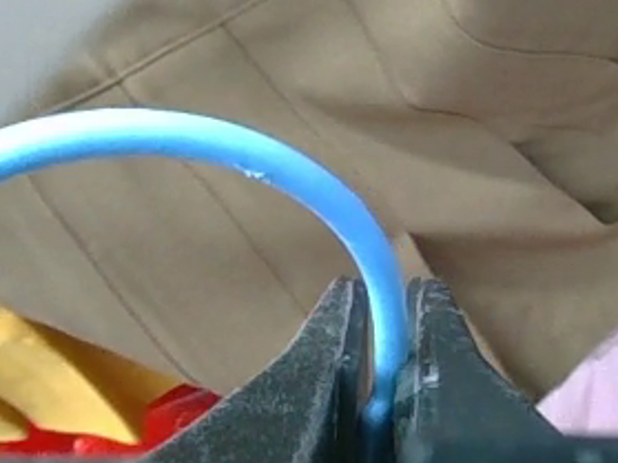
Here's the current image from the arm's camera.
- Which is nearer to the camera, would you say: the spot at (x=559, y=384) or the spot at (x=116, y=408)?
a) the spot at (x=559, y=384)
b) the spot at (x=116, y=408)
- a
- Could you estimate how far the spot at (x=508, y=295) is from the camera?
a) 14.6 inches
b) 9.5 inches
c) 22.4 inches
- a
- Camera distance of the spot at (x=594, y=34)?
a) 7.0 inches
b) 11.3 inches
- b
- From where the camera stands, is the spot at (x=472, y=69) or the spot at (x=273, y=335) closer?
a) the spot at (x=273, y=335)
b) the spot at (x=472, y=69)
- b
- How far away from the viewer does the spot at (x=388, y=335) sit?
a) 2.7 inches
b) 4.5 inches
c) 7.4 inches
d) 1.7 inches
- b
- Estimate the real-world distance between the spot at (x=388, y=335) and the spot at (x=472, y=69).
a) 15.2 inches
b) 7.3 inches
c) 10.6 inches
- b
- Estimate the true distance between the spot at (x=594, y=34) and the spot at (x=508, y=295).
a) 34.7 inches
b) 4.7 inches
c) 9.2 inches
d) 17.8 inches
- b
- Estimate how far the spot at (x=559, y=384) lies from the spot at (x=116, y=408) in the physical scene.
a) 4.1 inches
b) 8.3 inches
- b
